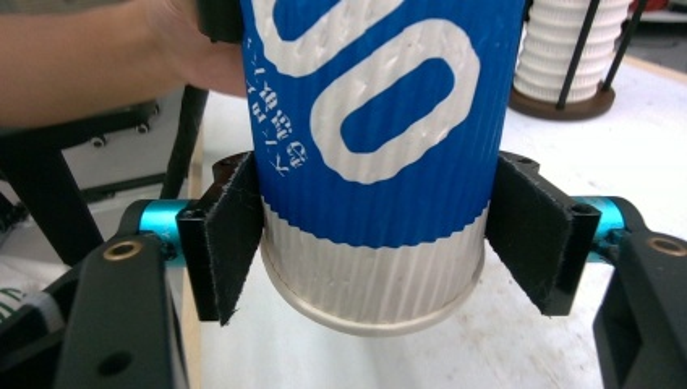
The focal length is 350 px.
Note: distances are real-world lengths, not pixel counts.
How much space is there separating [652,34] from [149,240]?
304.8cm

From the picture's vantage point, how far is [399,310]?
0.09 meters

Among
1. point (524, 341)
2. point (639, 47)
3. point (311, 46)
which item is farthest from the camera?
point (639, 47)

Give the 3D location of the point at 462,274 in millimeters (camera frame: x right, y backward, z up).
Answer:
(31, -91, -21)

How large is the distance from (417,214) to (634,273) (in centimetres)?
4.0

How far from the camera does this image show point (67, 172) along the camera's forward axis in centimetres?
39.6

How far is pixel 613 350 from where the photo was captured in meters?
0.07

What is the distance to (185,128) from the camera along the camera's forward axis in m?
0.35

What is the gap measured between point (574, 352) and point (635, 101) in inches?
12.12

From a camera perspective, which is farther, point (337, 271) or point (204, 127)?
point (204, 127)

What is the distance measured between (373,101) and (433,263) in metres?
0.04

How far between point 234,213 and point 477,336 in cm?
15.7

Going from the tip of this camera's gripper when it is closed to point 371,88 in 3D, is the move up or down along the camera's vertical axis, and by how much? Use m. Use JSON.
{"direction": "up", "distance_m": 0.026}

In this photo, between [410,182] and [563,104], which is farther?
[563,104]

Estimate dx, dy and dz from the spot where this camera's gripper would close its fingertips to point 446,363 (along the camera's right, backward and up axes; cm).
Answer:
(4.3, -6.4, -7.9)

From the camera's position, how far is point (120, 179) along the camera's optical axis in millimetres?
1474

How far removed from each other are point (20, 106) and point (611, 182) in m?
0.50

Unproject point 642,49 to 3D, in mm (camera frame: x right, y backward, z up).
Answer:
(1730, -2025, 836)

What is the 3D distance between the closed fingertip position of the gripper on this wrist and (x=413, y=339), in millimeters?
107

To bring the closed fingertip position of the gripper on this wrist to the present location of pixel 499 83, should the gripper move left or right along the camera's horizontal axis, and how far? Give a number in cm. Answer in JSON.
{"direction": "right", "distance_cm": 2.3}

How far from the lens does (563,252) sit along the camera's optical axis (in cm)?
6.8

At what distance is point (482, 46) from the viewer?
64mm

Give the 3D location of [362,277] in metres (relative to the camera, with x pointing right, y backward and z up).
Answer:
(0.004, -0.082, -0.020)

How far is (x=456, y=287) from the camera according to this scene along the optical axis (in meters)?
0.09

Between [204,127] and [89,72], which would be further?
[204,127]

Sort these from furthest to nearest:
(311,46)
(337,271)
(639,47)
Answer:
(639,47)
(337,271)
(311,46)

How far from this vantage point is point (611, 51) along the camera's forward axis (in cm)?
32.0
